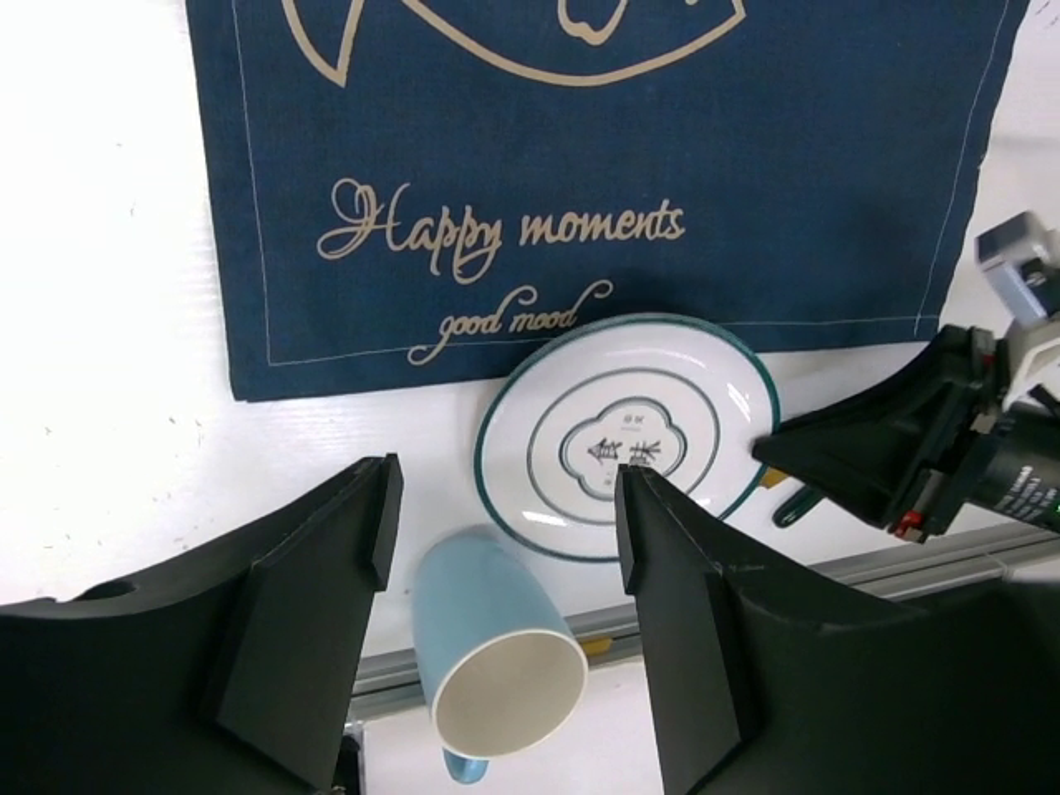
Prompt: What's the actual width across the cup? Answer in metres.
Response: about 0.075 metres

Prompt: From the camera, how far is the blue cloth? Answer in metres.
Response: about 0.316 metres

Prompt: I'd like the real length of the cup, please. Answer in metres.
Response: about 0.117 metres

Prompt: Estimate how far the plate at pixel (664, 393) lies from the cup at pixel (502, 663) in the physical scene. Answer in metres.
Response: about 0.176 metres

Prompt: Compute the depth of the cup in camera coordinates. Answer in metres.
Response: about 0.360 metres

